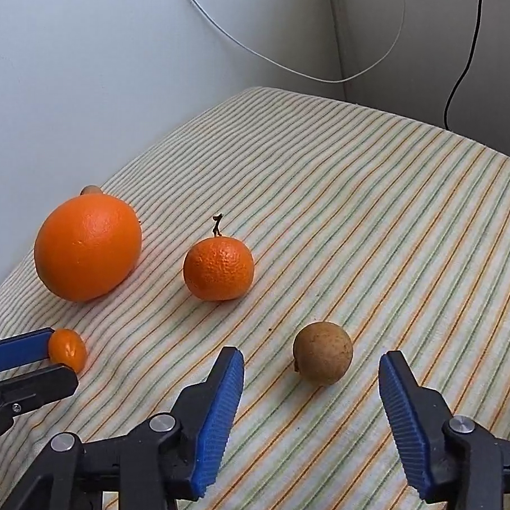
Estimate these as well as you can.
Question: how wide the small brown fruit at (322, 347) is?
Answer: Roughly 0.025 m.

